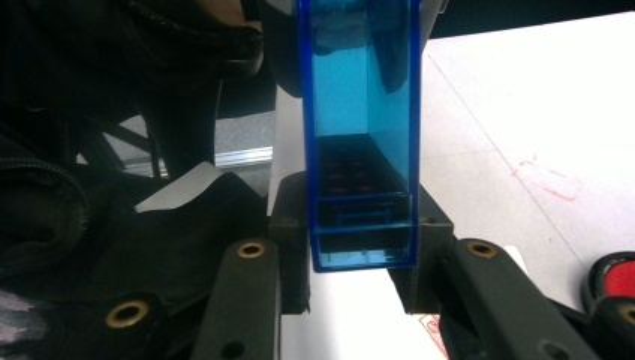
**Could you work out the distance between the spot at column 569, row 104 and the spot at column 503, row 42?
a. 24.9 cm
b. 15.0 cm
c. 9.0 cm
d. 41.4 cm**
b

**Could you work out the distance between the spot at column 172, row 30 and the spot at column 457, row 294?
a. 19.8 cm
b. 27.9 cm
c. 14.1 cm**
b

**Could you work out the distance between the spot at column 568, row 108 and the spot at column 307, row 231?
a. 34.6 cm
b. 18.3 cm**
a

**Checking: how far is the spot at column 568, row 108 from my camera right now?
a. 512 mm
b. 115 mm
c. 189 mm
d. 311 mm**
d

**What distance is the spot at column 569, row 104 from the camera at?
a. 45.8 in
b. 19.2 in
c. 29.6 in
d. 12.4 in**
d

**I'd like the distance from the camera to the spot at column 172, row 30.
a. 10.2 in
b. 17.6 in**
a

